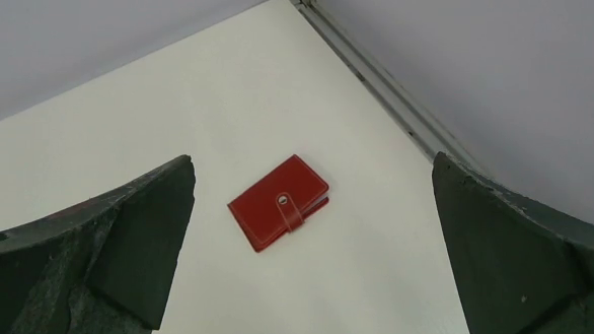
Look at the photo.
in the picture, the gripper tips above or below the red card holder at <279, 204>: above
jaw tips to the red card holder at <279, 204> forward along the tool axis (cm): 13.0
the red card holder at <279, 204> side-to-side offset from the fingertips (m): left 0.048
